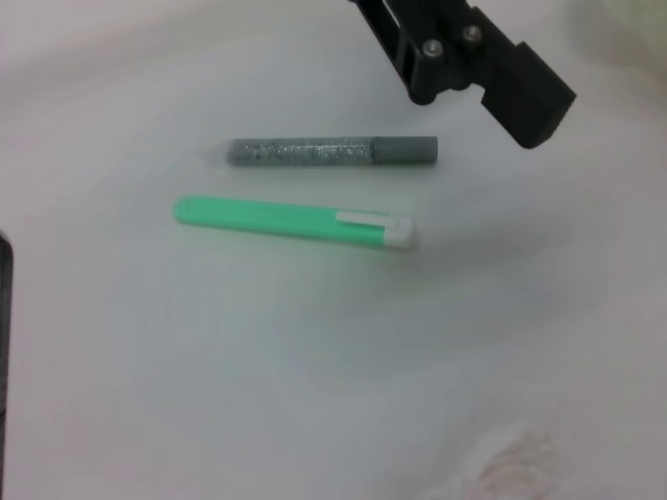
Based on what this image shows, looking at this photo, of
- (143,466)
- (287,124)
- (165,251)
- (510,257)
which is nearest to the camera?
(143,466)

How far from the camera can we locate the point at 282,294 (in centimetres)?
29.1

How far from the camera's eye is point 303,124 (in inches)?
14.39

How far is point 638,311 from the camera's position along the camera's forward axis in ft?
0.845

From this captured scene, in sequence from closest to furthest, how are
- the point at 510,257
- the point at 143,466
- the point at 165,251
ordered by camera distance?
1. the point at 143,466
2. the point at 510,257
3. the point at 165,251

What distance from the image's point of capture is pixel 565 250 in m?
0.282

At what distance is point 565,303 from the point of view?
0.265 meters

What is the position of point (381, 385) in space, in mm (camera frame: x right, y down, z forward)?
(17, 54, 254)

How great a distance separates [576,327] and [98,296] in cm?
21.9

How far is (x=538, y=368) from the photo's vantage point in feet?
0.815

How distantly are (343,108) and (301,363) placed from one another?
0.167 metres

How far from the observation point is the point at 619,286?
0.266 m

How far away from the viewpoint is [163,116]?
392 mm

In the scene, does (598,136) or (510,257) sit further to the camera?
(598,136)

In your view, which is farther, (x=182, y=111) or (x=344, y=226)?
(x=182, y=111)

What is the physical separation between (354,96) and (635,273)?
0.614ft

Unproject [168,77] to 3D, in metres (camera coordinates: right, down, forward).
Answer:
(-0.113, -0.114, 0.417)

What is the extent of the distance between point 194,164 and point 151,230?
5.0 centimetres

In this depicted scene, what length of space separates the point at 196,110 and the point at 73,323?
0.155 metres

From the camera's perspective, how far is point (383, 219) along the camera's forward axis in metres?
0.296

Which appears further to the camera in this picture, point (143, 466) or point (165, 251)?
point (165, 251)

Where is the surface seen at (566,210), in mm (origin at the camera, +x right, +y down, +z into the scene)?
(105, -19, 296)

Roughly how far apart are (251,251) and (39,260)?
11.4 cm
